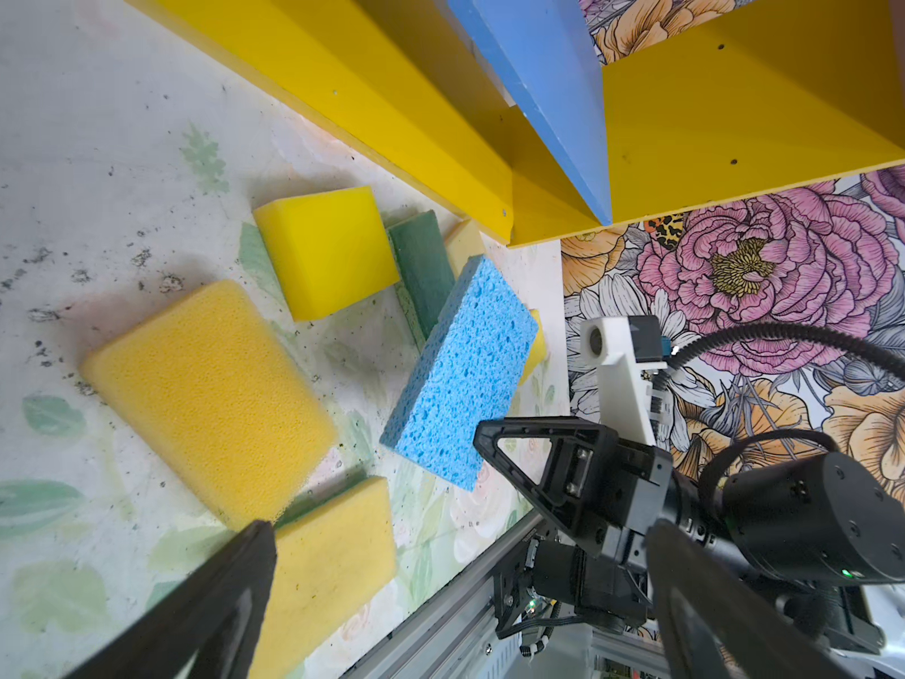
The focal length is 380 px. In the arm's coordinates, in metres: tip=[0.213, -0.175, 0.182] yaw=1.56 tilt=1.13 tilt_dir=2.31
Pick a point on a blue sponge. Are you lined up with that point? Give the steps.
Blue sponge: pixel (462, 380)
Spot straight below the gripper: (159, 482)
Offset right in the picture ≈ 0.107 m
Offset up in the picture ≈ 0.047 m
Picture right, in the arm's axes = (cos(yaw), sin(yaw)) = (cos(1.56), sin(1.56)) = (0.011, 1.000)
Picture up, in the arm's axes = (-sin(yaw), cos(yaw)) = (-1.000, 0.011)
Move = offset right × picture right + offset up × picture up = 0.107 × (0.011, 1.000) + 0.047 × (-1.000, 0.011) = (-0.046, 0.108) m
Target = tip + move = (0.213, -0.175) + (-0.046, 0.108) = (0.167, -0.067) m
Distance to move = √((-0.046)² + 0.108²) = 0.117 m
Lined up (within 0.02 m)? 0.117 ≥ 0.02, so no
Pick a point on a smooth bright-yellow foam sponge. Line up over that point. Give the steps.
Smooth bright-yellow foam sponge: pixel (199, 375)
Spot straight below the gripper: (159, 482)
Offset right in the picture ≈ 0.000 m
Offset up in the picture ≈ 0.046 m
Picture right, in the arm's axes = (cos(yaw), sin(yaw)) = (cos(1.56), sin(1.56)) = (0.011, 1.000)
Picture up, in the arm's axes = (-sin(yaw), cos(yaw)) = (-1.000, 0.011)
Move = offset right × picture right + offset up × picture up = 0.000 × (0.011, 1.000) + 0.046 × (-1.000, 0.011) = (-0.046, 0.001) m
Target = tip + move = (0.213, -0.175) + (-0.046, 0.001) = (0.167, -0.174) m
Distance to move = √((-0.046)² + 0.001²) = 0.046 m
Lined up to begin with (within 0.02 m)? 0.046 ≥ 0.02, so no
